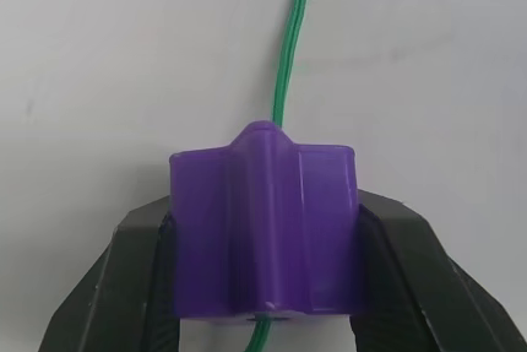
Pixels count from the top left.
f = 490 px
**Question:** Determine whether the purple block at (262, 204) is narrower than 10 millimetres. True or false?
**Answer:** false

**Question:** The purple block at (262, 204) is how far from the camera (millimetres)?
**Answer:** 74

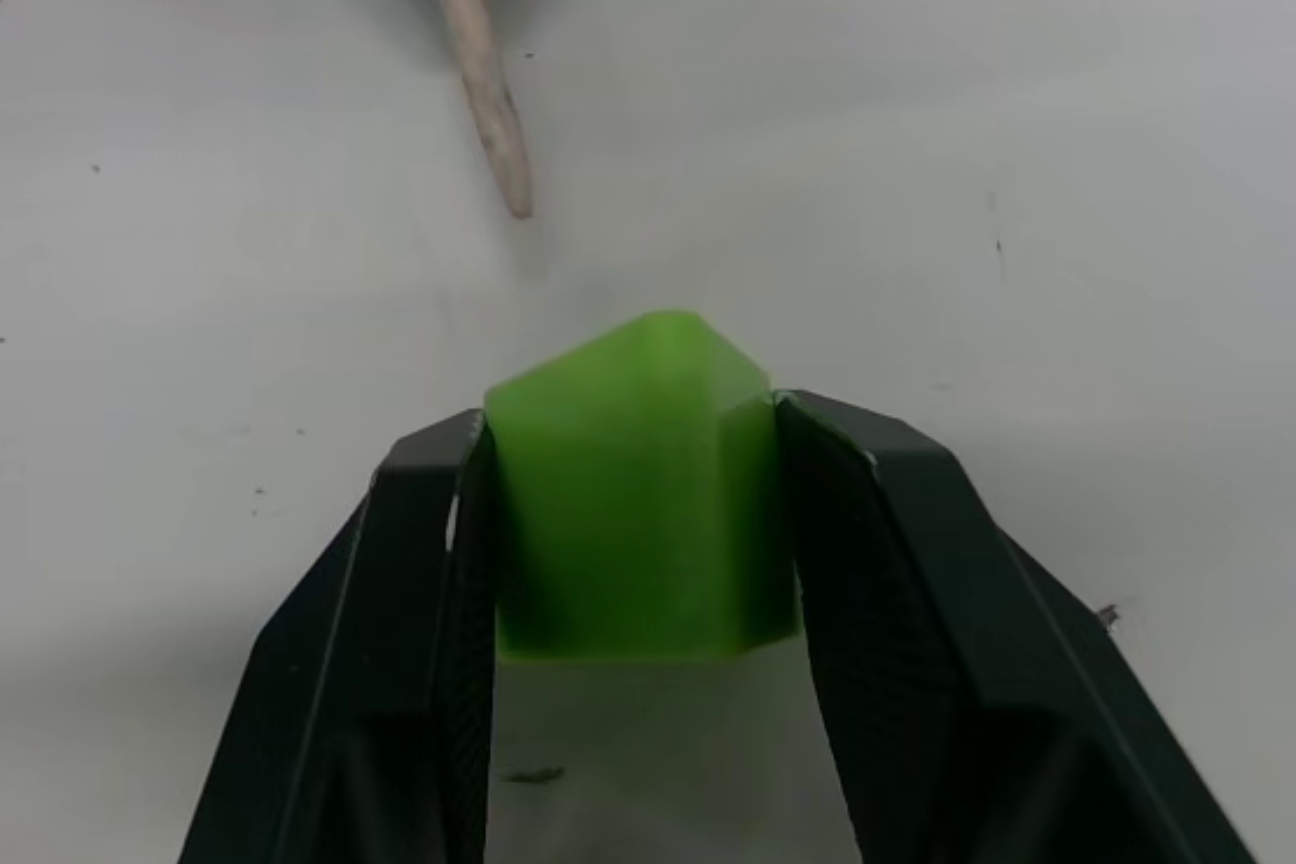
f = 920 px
**Question:** The lime green block at (645, 552) is how far from the camera (millimetres)?
**Answer:** 79

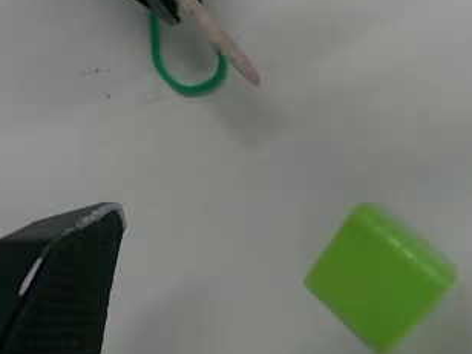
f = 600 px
**Question:** The lime green block at (380, 278) is how far from the camera (millimetres)?
**Answer:** 149

